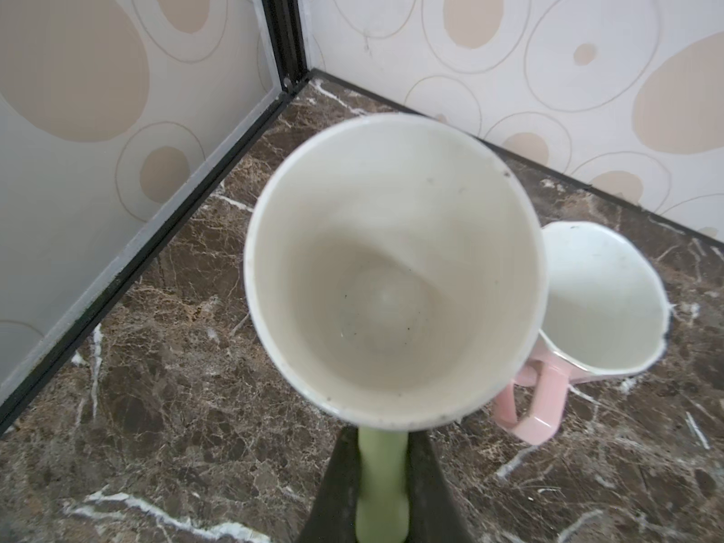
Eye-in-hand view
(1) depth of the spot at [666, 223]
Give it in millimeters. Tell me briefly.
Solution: Roughly 319 mm from the viewpoint.
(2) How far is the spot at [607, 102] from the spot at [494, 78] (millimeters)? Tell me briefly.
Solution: 113 mm or so.
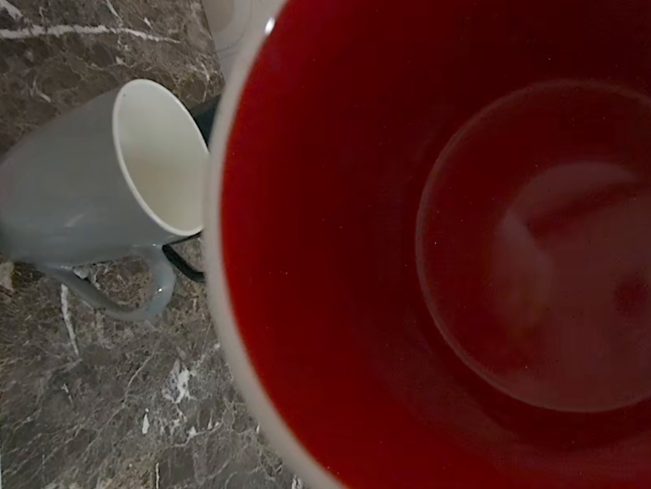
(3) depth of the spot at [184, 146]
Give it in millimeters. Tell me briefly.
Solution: Roughly 328 mm from the viewpoint.
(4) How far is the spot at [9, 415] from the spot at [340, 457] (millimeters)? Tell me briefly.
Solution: 293 mm or so.
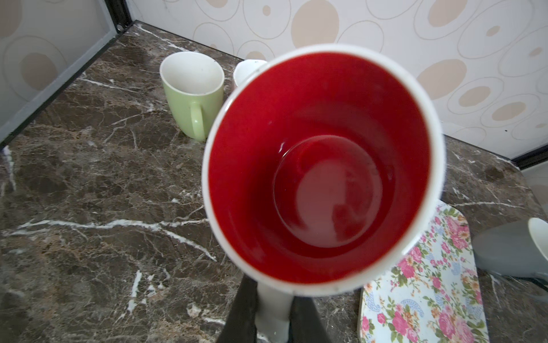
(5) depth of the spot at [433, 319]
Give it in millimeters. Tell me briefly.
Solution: Roughly 296 mm from the viewpoint.
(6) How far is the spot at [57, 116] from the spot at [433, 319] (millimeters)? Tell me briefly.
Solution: 648 mm or so.
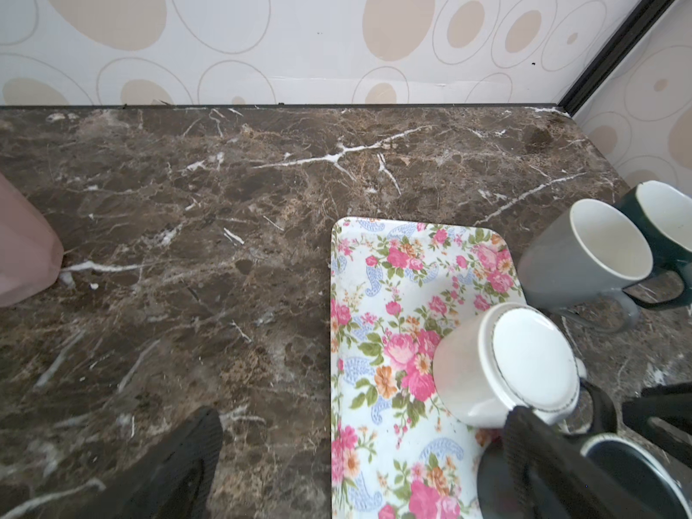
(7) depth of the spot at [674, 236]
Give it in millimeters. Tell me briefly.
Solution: Roughly 258 mm from the viewpoint.
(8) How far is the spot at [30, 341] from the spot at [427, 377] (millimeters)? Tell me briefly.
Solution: 323 mm or so.
